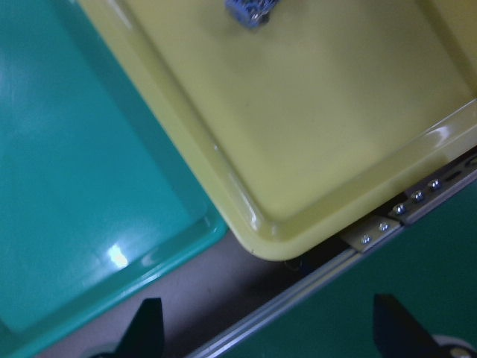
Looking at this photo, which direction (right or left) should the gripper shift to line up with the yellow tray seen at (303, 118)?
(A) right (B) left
A
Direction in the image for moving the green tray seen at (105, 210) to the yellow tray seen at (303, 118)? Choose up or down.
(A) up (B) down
A
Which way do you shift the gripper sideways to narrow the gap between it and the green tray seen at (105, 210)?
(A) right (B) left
B
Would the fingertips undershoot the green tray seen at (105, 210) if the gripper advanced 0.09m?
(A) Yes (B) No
A
